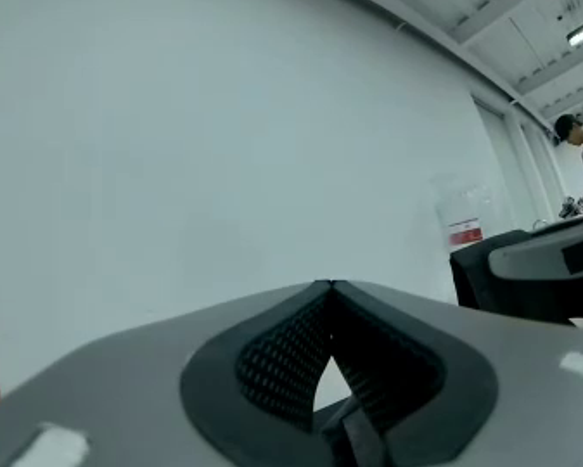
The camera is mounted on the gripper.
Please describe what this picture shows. A tilted view past a gripper's dark, textured fingers shows a plain white wall, a clear bag with a red and white label, a dark and grey object at the right, and part of a person near the ceiling beams.
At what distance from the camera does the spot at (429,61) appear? 1.579 meters
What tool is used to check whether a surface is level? A spirit level
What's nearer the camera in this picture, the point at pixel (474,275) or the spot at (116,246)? the point at pixel (474,275)
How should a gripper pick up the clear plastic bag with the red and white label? Gently pinch its top edge
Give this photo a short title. Gripper view beside a white wall
